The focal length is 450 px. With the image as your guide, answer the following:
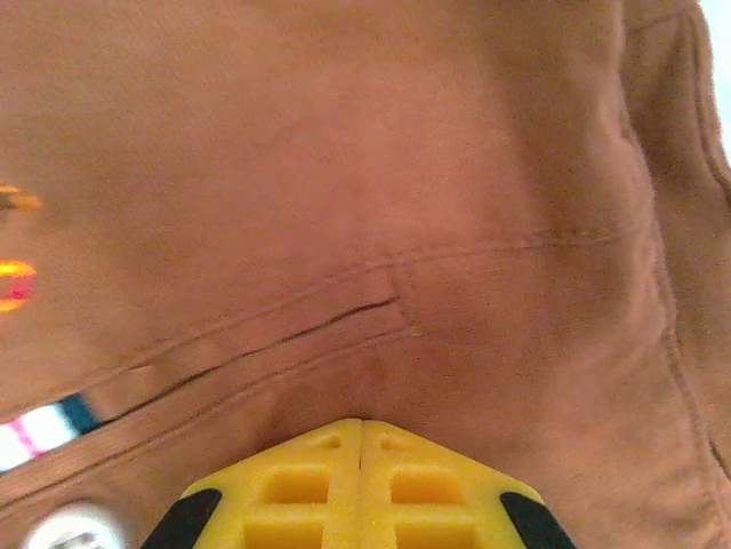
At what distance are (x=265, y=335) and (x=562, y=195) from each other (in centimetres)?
7.1

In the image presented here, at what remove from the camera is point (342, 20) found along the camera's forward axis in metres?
0.088

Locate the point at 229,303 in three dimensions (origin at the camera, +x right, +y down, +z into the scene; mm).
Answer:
(-25, 5, 87)

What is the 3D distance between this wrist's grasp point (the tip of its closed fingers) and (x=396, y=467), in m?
0.023

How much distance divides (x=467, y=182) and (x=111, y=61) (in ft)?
0.236

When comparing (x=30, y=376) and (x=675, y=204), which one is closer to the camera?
(x=30, y=376)

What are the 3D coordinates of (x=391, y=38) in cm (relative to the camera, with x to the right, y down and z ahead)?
(0.7, -4.8, 9.0)

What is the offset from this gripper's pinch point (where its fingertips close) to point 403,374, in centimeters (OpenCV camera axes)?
(0.9, -1.4, 0.1)

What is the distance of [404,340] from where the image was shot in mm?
96

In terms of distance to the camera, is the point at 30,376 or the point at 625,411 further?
the point at 625,411

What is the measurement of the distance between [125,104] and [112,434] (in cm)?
6.0

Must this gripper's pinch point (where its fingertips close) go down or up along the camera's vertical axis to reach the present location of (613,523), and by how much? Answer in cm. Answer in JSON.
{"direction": "down", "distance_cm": 2.6}

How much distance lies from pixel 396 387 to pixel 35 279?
7.1 centimetres

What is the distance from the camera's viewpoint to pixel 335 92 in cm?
8.9

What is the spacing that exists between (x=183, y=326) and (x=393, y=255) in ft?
0.143

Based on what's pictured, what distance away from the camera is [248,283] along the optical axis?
8.8 cm

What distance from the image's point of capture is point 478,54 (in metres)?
0.094

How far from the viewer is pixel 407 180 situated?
0.303ft

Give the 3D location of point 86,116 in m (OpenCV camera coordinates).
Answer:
(-0.048, -0.029, 0.079)

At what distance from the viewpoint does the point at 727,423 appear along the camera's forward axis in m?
0.116

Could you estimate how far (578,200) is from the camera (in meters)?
0.099

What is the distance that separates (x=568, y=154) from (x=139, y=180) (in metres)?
0.088

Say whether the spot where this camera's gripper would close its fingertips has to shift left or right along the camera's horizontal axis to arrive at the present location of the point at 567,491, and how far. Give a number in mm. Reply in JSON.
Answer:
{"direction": "right", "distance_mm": 48}

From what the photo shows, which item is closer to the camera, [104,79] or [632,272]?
[104,79]

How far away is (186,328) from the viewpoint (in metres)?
0.085
